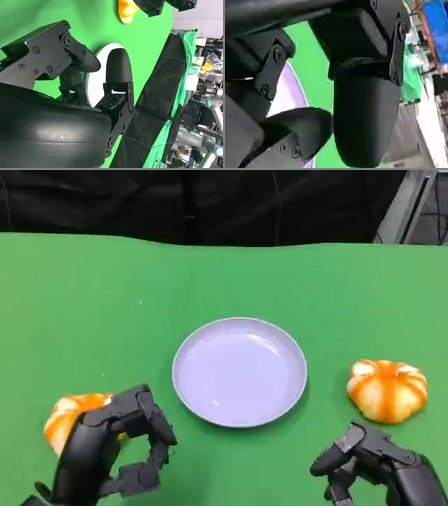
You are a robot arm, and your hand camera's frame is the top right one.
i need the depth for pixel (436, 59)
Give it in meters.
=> about 1.190 m
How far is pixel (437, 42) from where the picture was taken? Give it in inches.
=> about 46.1 in
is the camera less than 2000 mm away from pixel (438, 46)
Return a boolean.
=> true
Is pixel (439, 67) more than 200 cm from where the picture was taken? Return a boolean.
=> false
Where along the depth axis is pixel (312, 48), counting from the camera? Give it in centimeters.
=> about 56.3 cm
